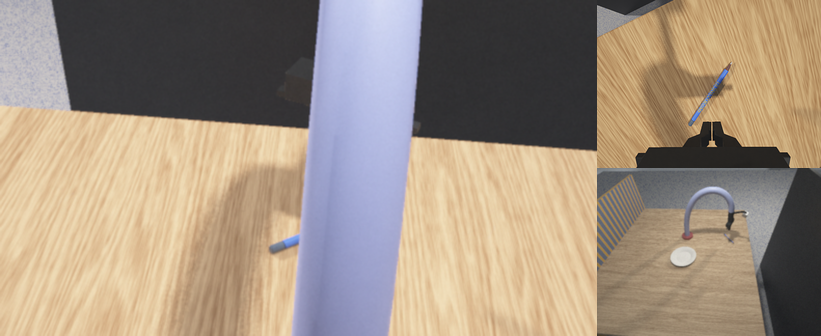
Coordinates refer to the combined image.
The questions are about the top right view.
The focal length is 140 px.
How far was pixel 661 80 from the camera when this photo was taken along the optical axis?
0.23m

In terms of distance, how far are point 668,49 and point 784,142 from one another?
0.28 m

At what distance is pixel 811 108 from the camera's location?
0.833ft

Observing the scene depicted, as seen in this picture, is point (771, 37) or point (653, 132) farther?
point (653, 132)

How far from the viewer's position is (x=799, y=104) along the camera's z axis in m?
0.25

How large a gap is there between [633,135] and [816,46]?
36.6 centimetres

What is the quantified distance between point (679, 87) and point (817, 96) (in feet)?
0.83

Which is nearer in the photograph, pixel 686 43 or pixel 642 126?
pixel 686 43

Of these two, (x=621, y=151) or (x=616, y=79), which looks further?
(x=621, y=151)

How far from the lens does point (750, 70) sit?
232mm

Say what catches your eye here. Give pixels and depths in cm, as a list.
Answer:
- pen [709, 95]: 23.5 cm

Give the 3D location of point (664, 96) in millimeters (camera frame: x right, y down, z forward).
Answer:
(-79, 23, 243)

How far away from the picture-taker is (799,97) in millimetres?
248

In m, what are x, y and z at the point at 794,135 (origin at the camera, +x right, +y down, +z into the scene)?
(0.171, 0.103, 0.270)

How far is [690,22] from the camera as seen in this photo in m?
0.21

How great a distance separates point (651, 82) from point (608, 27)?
111.4cm

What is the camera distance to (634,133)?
26.3 cm

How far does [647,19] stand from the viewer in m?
0.21
